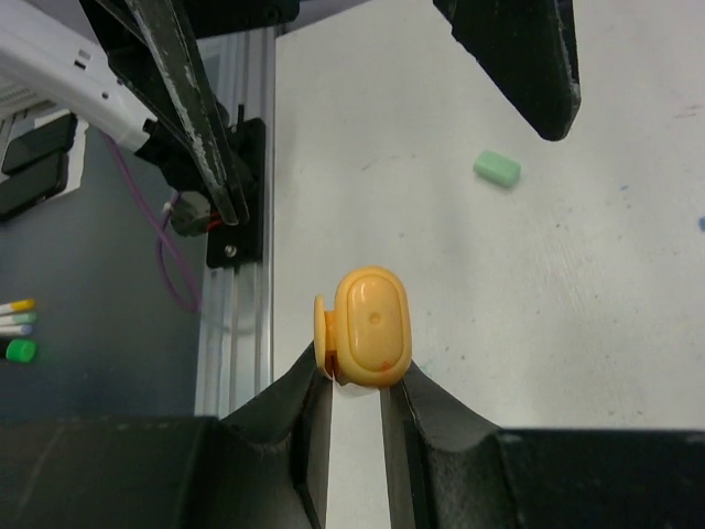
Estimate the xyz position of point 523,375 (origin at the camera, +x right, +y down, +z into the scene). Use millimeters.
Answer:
(133, 85, 353)

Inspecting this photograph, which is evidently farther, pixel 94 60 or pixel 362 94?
pixel 362 94

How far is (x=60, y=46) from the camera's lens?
339 millimetres

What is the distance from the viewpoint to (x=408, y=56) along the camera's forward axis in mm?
512

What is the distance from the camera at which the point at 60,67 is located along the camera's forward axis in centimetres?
33.8

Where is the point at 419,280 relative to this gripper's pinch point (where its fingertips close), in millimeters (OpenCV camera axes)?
(56, -9, 263)

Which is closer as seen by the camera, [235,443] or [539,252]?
[235,443]

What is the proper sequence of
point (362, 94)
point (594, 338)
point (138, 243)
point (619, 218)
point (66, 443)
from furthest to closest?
point (138, 243) > point (362, 94) > point (619, 218) > point (594, 338) > point (66, 443)

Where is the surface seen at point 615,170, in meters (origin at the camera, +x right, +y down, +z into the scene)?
(0.226, -0.090, 0.382)

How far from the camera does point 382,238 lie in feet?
1.45

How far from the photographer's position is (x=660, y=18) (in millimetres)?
416

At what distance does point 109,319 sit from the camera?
1.756 ft

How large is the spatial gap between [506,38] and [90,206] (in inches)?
26.54

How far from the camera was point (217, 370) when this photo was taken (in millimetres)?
451

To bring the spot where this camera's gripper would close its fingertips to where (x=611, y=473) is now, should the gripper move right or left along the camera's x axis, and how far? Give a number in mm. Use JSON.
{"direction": "right", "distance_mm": 20}

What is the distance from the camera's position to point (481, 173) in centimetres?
41.9

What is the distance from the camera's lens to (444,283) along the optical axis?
15.84 inches

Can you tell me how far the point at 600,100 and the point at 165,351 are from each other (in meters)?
0.52

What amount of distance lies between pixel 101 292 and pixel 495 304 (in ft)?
1.59

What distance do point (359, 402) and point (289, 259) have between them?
6.82 inches

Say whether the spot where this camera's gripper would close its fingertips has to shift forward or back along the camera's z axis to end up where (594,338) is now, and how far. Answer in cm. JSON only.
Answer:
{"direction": "forward", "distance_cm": 19.4}

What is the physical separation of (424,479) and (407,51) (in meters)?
0.55

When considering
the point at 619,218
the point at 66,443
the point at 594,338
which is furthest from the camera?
the point at 619,218

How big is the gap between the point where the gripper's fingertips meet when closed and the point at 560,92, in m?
0.09

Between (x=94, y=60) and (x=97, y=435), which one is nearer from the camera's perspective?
(x=97, y=435)

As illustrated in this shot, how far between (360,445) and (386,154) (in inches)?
11.73

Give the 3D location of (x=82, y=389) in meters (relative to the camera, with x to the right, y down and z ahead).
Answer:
(-0.334, 0.141, 0.512)
